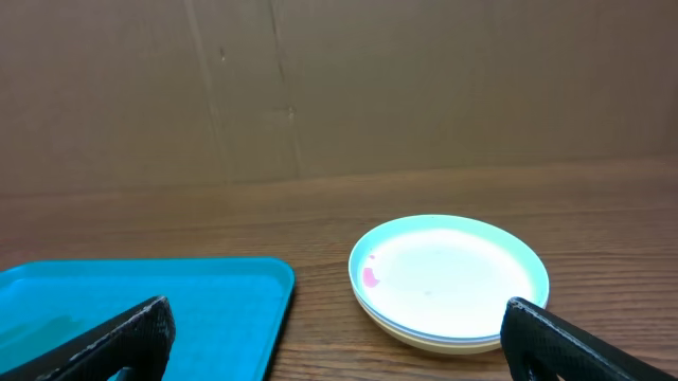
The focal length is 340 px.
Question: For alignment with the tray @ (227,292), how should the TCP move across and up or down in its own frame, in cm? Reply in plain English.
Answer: To line the gripper up with the tray @ (227,292) in its own frame, it should move 12.2 cm left and 19.1 cm down.

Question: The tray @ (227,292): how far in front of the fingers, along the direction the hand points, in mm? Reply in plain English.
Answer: Moving straight along its axis, the tool tip reaches the level of the tray @ (227,292) after 225 mm.

